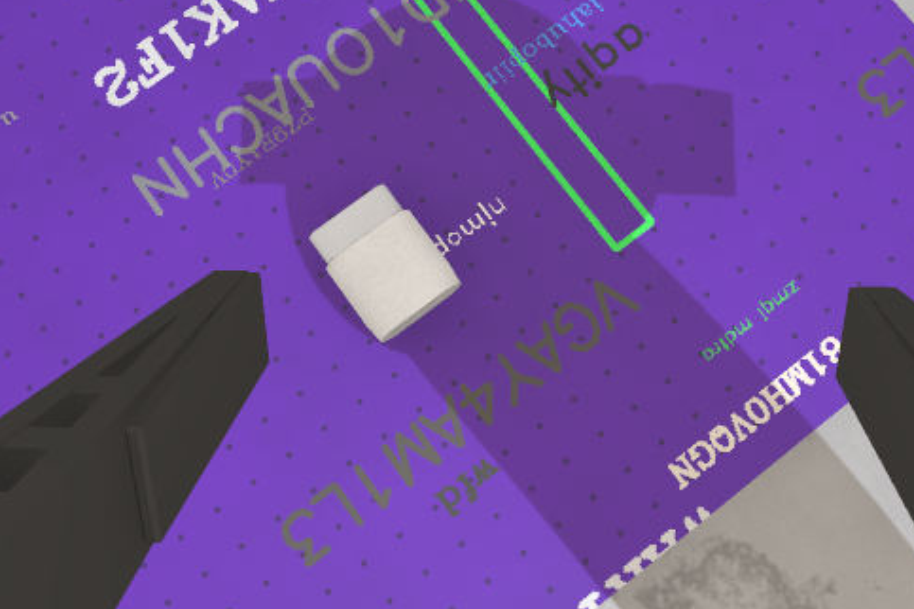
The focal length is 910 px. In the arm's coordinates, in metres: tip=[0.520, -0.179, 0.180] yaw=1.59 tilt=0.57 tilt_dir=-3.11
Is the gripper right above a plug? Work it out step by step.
Plug: at (385, 263)
Spot straight below the gripper: (555, 370)
Gap right in the image ≈ -0.044 m
Gap up in the image ≈ 0.025 m
Image right, in the arm's axes = (cos(yaw), sin(yaw)) = (cos(1.59), sin(1.59)) = (-0.019, 1.000)
Image up, in the arm's axes = (-sin(yaw), cos(yaw)) = (-1.000, -0.019)
Move = gap right * image right + gap up * image up = -0.044 * (-0.019, 1.000) + 0.025 * (-1.000, -0.019) = (-0.024, -0.044) m
New position = tip + move = (0.520, -0.179) + (-0.024, -0.044) = (0.496, -0.223) m
Distance to move = sqrt((-0.024)^2 + (-0.044)^2) = 0.050 m
Lined up (within 0.02 m)? 0.050 >= 0.02, so no
